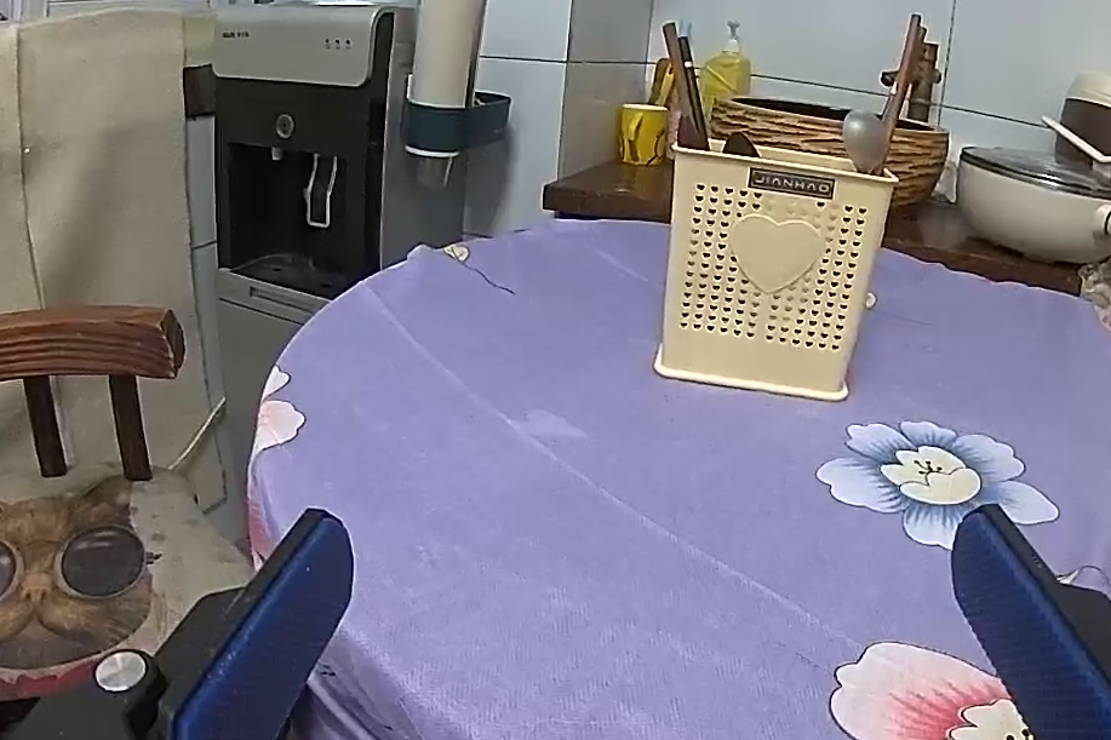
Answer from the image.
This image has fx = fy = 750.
The physical width of the cream perforated utensil holder @ (773, 240) comes out to 13.0 cm.
Going straight from the cream perforated utensil holder @ (773, 240) to the purple flowered cloth @ (652, 655) covers 27.5 cm.
The distance from the camera to the purple flowered cloth @ (652, 655) comes out to 26.3 cm.
